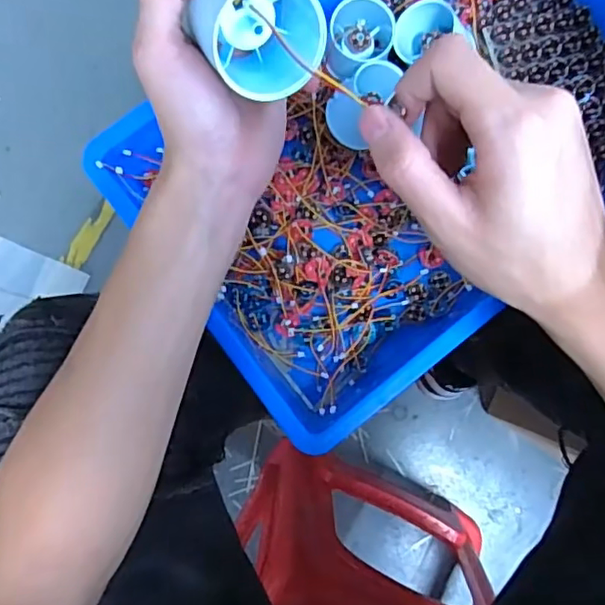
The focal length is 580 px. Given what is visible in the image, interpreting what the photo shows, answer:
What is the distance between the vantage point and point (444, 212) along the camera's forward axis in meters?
0.223

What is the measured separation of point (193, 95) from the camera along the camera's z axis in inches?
10.30

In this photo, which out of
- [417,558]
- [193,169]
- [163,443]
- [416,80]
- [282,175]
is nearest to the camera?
[416,80]

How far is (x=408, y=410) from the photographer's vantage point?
94.3cm

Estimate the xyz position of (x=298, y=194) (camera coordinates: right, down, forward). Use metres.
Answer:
(-0.003, -0.093, 0.494)

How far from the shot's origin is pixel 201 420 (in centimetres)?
39.6

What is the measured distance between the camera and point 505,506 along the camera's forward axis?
926mm

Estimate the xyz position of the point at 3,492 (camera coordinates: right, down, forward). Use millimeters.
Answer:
(-145, 93, 288)

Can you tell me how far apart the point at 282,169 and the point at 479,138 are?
29.5 centimetres

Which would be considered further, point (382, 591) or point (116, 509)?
point (382, 591)

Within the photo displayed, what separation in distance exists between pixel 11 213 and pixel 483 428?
88.0 centimetres

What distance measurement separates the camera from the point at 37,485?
28.2 cm

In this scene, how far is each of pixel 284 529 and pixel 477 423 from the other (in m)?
0.414

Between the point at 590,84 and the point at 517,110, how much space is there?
12.78 inches

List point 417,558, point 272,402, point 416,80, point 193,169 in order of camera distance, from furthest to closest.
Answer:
point 417,558, point 272,402, point 193,169, point 416,80

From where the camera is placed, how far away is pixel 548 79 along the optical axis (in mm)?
462

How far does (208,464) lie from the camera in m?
0.400

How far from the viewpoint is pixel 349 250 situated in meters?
0.498

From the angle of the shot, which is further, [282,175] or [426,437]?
[426,437]

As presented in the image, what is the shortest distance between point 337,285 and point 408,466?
553 millimetres

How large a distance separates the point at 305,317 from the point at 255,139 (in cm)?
22.6

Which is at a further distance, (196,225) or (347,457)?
(347,457)

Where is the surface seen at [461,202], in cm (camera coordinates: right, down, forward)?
(6.3, -3.9, 22.3)
